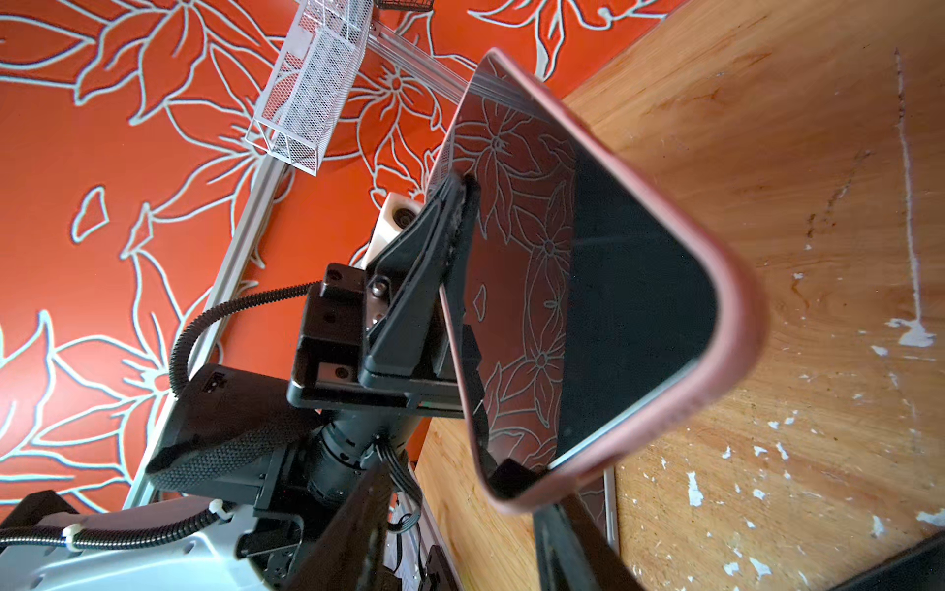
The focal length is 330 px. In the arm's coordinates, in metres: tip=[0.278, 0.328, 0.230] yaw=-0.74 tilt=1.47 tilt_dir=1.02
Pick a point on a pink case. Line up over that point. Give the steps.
Pink case: pixel (736, 328)
Going straight down, the gripper lands at: (849, 568)
Gap right in the image: about 0.077 m, after correcting for the viewing angle (in raw pixels, the point is left of the landing spot)
Gap up in the image: about -0.012 m, after correcting for the viewing angle (in raw pixels, the point is above the landing spot)
Image right, in the arm's axes = (cos(yaw), sin(yaw)) = (cos(-0.74), sin(-0.74)) = (0.738, -0.674)
Image up, in the arm's axes = (-sin(yaw), cos(yaw)) = (0.674, 0.738)
Move = gap right * image right + gap up * image up = 0.077 * (0.738, -0.674) + (-0.012) * (0.674, 0.738) = (0.049, -0.061) m
Target = tip + move = (0.278, 0.328) + (0.049, -0.061) = (0.327, 0.267) m
Length of the move = sqrt(0.049^2 + (-0.061)^2) = 0.078 m
Lined up before moving (within 0.02 m)? 0.078 >= 0.02, so no
